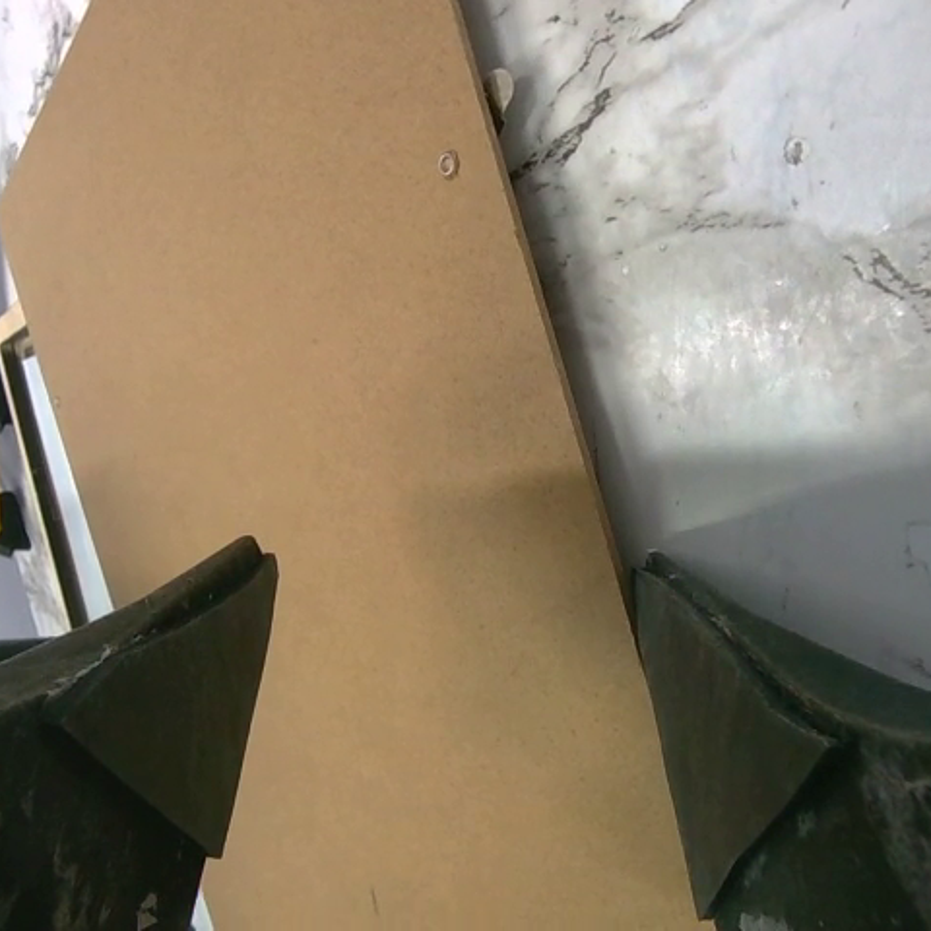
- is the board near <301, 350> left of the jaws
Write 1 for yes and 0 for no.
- 1
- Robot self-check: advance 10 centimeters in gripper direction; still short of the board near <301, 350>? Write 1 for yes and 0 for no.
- 0
